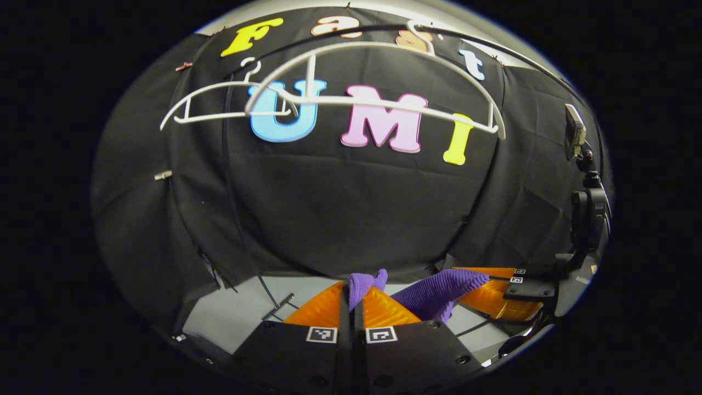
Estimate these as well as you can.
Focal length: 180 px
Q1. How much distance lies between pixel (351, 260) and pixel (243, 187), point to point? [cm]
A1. Approximately 73.6 cm.

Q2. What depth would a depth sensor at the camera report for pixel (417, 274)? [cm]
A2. Roughly 110.8 cm.

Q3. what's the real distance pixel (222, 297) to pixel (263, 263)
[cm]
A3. Around 50.4 cm, point to point.

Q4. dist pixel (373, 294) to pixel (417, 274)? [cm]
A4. Just about 122.4 cm.

